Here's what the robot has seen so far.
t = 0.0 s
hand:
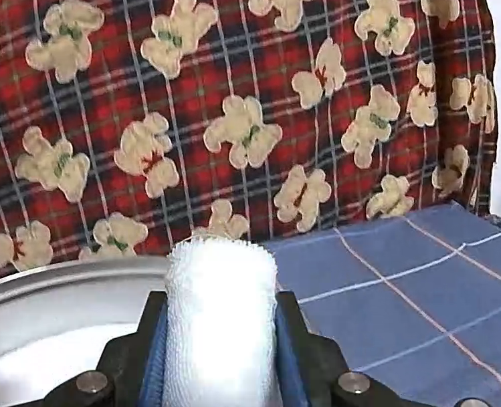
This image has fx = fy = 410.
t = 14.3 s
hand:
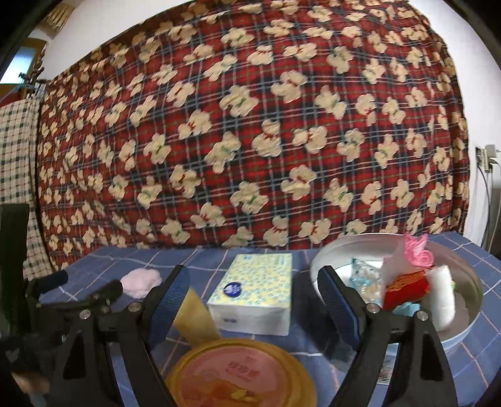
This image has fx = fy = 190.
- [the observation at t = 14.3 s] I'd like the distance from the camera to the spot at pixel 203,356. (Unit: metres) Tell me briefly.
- Roughly 0.121 meters.
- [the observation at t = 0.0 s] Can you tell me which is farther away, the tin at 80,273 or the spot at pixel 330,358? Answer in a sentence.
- The tin at 80,273 is farther.
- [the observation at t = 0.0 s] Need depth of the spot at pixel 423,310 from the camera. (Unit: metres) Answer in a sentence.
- It's about 0.302 meters away.
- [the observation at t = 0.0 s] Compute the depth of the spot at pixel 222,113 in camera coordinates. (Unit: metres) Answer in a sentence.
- The depth is 0.387 meters.
